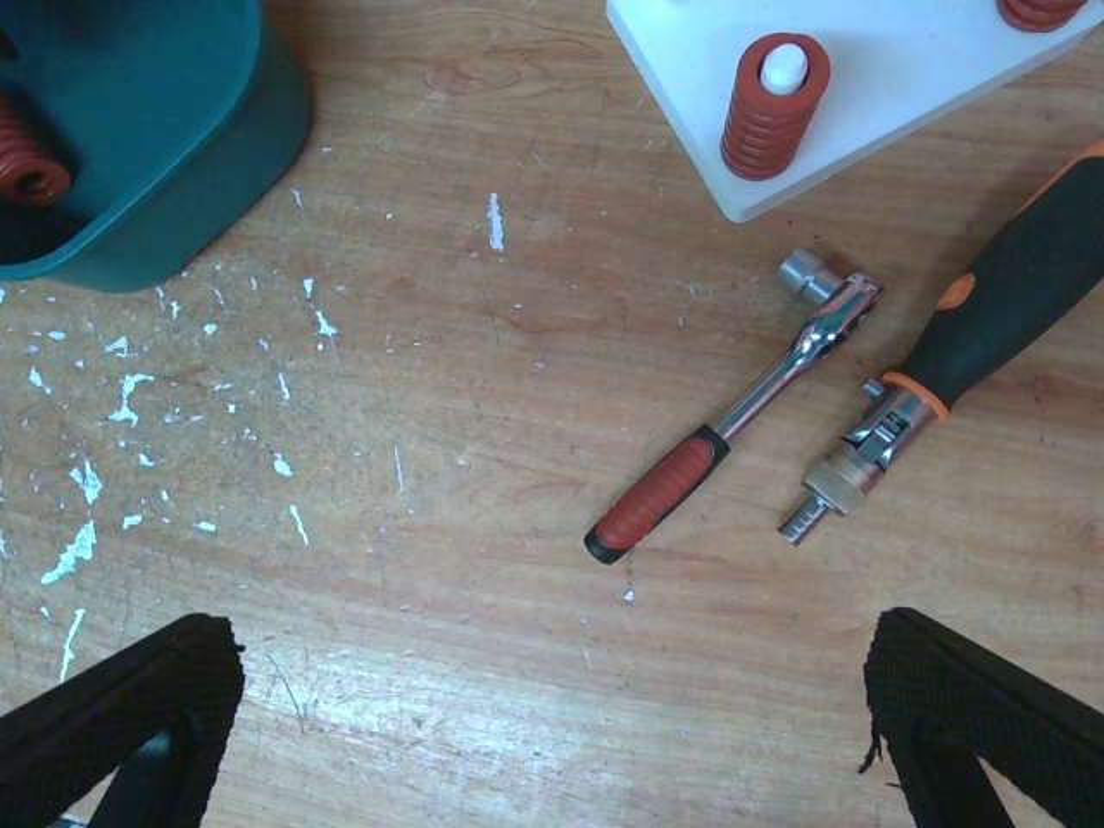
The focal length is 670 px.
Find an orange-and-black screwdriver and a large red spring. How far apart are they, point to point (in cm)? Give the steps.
Orange-and-black screwdriver: at (1041, 263), depth ≈ 23.2 cm
Large red spring: at (765, 128), depth ≈ 22.9 cm
Difference in the image plane ≈ 10.8 cm
Depth difference = 23.2 - 22.9 = 0.3 cm
Total distance = sqrt(difference in the image plane^2 + depth difference^2) = sqrt(10.8^2 + 0.3^2) = 10.8 cm
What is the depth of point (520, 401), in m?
0.287
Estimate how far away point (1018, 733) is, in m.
0.065
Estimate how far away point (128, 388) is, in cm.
31.3
